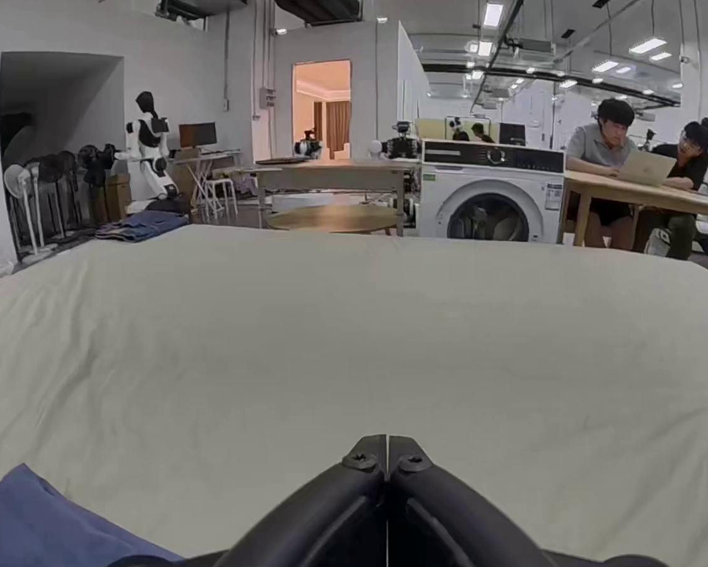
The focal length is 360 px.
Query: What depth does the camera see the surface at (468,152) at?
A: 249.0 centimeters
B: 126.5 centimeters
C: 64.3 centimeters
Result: B
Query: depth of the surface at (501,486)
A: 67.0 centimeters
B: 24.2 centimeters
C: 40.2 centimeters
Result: B
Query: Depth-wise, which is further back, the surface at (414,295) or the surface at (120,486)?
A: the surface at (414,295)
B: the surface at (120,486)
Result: A
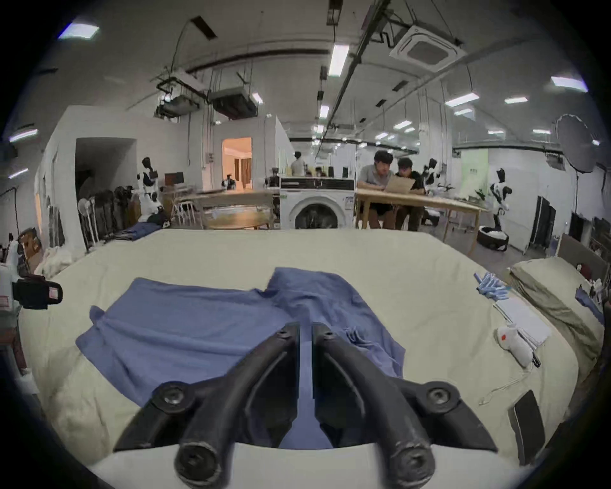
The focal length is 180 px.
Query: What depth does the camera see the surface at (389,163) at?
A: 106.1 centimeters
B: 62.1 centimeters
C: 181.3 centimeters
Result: C
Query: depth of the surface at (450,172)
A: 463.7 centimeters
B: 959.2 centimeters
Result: A
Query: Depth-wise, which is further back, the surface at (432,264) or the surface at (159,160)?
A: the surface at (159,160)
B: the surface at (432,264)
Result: A
